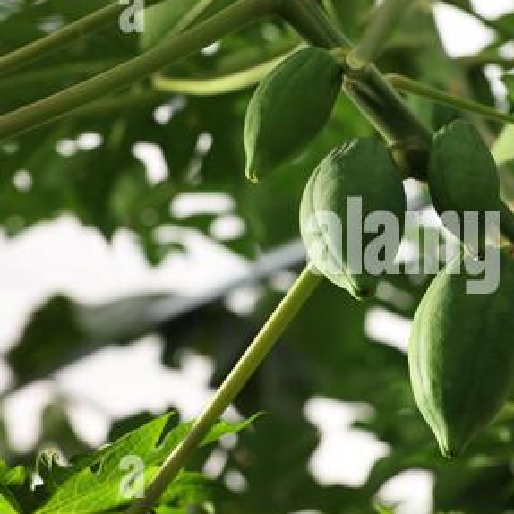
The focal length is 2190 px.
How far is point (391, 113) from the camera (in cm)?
163.3
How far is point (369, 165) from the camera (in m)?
1.543
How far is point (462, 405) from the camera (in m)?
1.520
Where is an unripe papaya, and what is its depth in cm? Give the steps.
Location: (466, 351)
Edge pixels: (443, 454), (489, 248)
Apparent size = sqrt((489 - 443)**2 + (454 - 248)**2) = 211 px
Physical size ~ 14.7 cm
Depth = focal length * physical size / apparent size = 2190 * 14.7 / 211 = 152.6 cm
